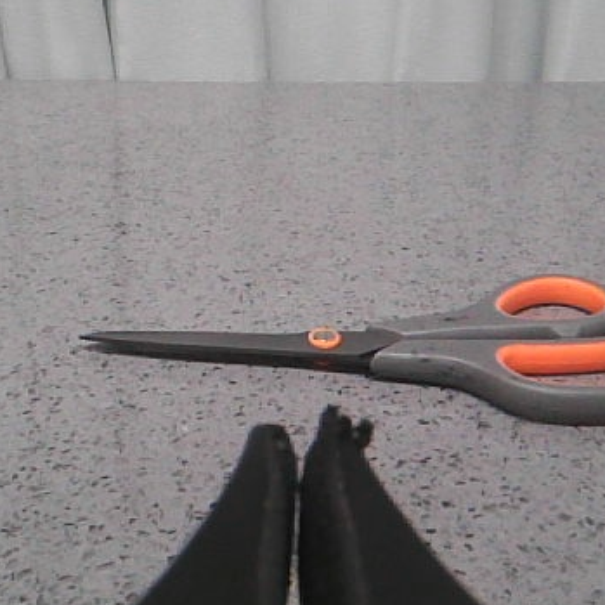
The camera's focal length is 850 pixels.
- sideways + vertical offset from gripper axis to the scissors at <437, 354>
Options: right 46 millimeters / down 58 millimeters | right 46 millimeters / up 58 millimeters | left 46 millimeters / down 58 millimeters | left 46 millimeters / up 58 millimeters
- right 46 millimeters / down 58 millimeters
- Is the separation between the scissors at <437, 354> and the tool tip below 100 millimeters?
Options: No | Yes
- No
